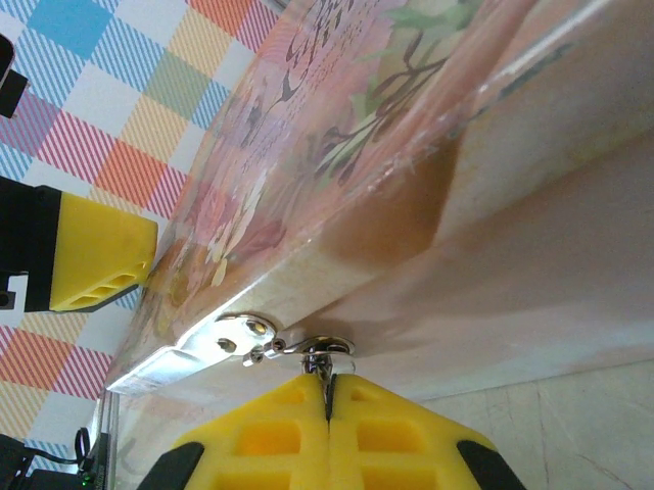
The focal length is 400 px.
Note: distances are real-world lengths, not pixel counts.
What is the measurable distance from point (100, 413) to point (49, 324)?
0.578 ft

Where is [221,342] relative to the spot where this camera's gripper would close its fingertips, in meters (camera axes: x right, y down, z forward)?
(-0.025, -0.013, 0.000)

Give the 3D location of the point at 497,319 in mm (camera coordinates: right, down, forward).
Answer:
(35, 14, 80)

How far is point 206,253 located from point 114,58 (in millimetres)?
692

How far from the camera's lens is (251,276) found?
7.3 centimetres

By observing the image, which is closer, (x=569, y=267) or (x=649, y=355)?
(x=569, y=267)

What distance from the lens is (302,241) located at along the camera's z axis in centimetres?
6.2

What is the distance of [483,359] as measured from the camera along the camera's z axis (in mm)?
99

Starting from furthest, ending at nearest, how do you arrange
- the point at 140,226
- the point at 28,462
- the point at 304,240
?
the point at 28,462
the point at 140,226
the point at 304,240

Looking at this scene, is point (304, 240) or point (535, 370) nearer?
point (304, 240)

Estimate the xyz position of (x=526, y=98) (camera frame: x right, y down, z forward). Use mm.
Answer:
(20, -15, 39)

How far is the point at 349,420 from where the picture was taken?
0.070 m

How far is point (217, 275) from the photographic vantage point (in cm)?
9.1

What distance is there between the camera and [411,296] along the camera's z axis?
7.6cm

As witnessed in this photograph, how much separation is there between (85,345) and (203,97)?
482 mm

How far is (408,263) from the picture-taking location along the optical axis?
6.6 cm

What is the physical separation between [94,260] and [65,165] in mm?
571

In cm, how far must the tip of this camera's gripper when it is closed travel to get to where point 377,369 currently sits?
2.4

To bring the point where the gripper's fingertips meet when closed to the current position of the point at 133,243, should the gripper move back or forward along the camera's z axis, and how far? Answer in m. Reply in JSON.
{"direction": "forward", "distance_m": 0.083}

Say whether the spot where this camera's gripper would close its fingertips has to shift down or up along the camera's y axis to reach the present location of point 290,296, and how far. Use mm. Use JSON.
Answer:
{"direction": "up", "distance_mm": 26}

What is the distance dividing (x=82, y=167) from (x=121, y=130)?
8.8 cm

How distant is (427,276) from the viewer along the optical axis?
0.068 metres

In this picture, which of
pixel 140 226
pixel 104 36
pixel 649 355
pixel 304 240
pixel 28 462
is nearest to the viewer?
pixel 304 240

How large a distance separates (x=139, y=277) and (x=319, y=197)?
15.1 cm

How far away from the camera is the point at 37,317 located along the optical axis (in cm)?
65.1

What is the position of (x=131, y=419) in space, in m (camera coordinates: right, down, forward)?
(-0.217, 0.197, 0.454)

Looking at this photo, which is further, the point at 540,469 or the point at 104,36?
the point at 104,36
